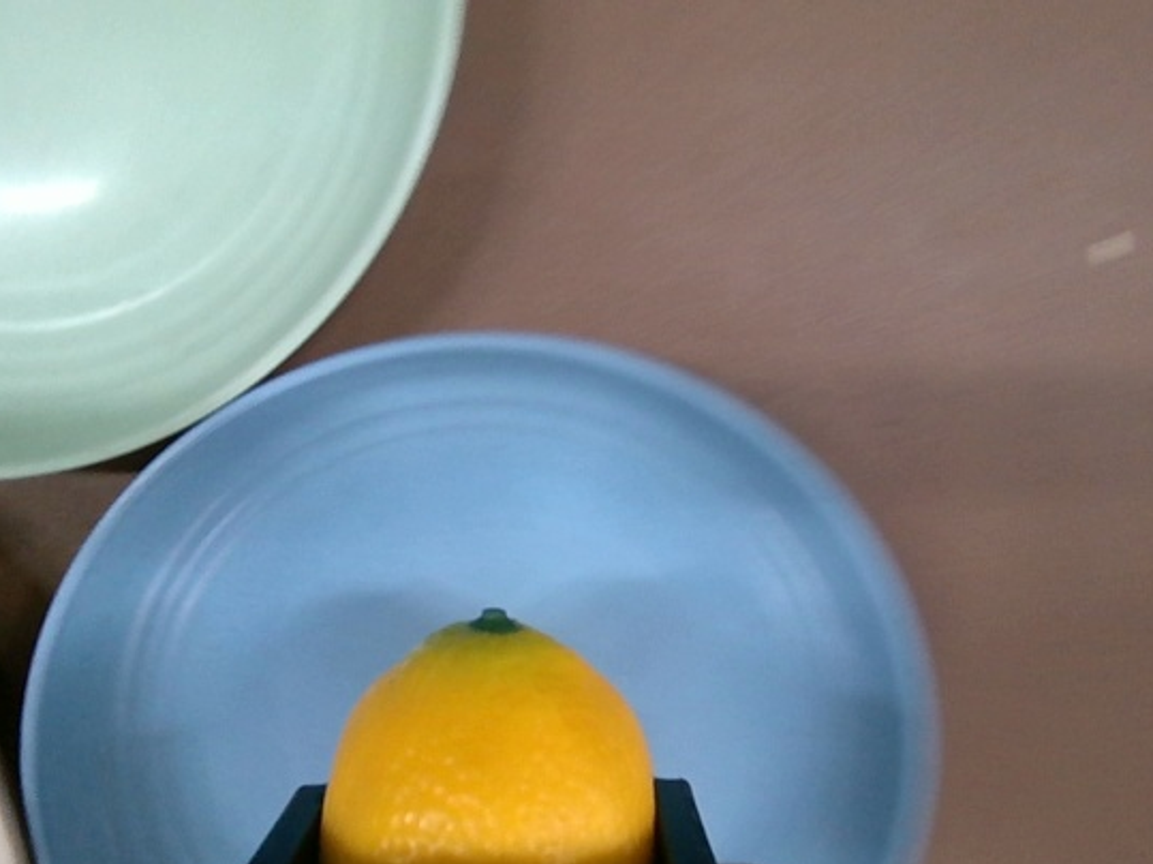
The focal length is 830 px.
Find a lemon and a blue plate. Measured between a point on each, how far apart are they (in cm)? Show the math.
Lemon: pixel (490, 807), depth: about 12.6 cm
Blue plate: pixel (405, 486), depth: about 19.0 cm
Gap across the image: about 5.7 cm
Depth gap = 19.0 - 12.6 = 6.4 cm
Straight-line distance = sqrt(gap across the image^2 + depth gap^2) = sqrt(5.7^2 + 6.4^2) = 8.6 cm
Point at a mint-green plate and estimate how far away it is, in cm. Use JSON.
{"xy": [120, 202], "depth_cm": 17.6}
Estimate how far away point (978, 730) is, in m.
0.217
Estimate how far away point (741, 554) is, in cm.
19.7
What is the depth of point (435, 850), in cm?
12.5
